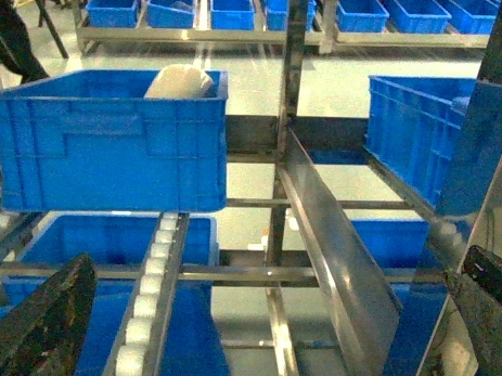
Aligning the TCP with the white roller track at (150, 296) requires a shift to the left.
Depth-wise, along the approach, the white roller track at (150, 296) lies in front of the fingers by 24.7 centimeters.
